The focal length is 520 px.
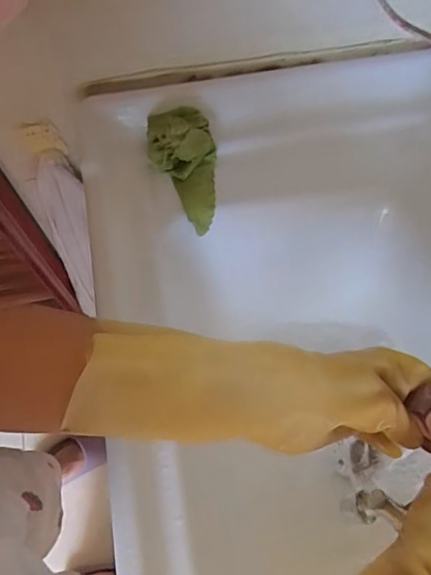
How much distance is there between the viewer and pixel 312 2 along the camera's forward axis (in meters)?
0.524

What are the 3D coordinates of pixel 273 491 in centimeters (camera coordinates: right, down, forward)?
(6.6, 23.2, 57.8)

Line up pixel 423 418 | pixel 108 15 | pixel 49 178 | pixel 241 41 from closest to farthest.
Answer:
pixel 423 418, pixel 108 15, pixel 241 41, pixel 49 178

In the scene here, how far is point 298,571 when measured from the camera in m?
0.540

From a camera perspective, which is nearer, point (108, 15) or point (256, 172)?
point (108, 15)

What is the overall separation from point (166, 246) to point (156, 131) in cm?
11.9

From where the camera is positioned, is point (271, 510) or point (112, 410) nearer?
point (112, 410)

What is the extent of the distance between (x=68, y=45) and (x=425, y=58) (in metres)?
0.378

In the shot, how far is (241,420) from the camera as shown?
332 millimetres

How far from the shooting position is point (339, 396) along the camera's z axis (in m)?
0.346

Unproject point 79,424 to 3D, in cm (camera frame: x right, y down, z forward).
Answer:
(-8.1, 8.3, 31.2)

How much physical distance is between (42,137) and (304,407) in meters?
0.461

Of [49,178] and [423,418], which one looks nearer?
[423,418]

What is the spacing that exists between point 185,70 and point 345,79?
0.176m

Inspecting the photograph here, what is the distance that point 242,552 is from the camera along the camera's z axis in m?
0.566

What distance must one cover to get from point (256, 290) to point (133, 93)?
0.249 metres

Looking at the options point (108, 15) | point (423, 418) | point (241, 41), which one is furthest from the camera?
point (241, 41)

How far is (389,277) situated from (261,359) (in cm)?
30.8

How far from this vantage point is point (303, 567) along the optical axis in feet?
1.765

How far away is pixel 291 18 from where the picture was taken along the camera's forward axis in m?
0.535

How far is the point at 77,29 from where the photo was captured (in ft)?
1.663

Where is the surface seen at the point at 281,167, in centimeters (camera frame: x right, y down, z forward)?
(7.5, -13.3, 58.6)

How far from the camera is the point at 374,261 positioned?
1.895 ft
